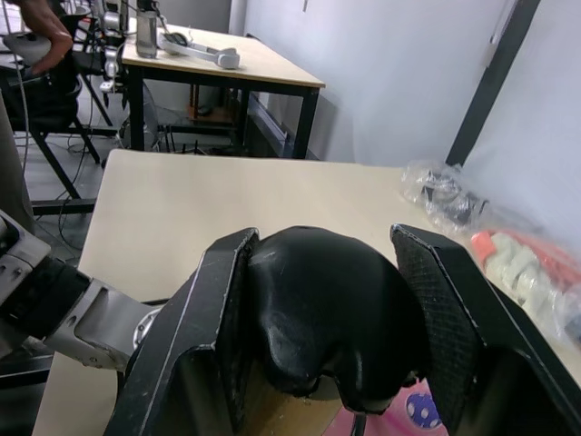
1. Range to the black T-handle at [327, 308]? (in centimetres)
6.8 cm
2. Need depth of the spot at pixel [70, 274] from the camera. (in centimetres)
28.3 cm
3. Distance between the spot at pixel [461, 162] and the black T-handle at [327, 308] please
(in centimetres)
103.9 cm
